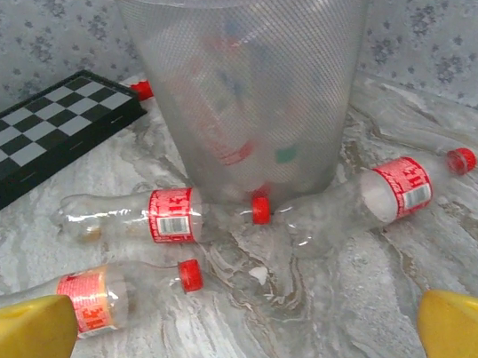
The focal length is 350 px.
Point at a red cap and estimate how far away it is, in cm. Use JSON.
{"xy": [190, 272], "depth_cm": 33.0}
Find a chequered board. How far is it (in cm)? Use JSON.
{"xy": [83, 109], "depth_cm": 57.1}
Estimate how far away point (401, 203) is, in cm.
35.5
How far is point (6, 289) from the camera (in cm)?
38.8
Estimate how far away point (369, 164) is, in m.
0.463
